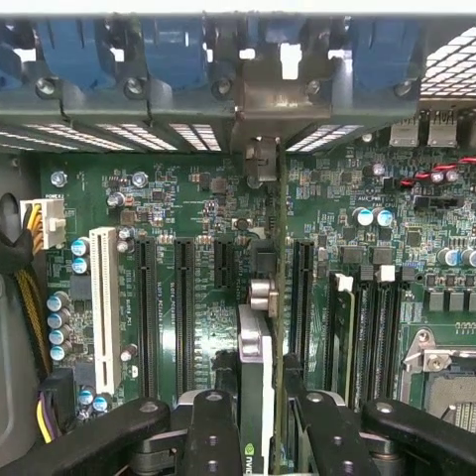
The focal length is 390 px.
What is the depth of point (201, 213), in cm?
20.3
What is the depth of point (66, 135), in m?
0.128
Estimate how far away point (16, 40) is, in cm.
8.3
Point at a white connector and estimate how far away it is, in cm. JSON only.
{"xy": [52, 207], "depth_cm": 18.8}
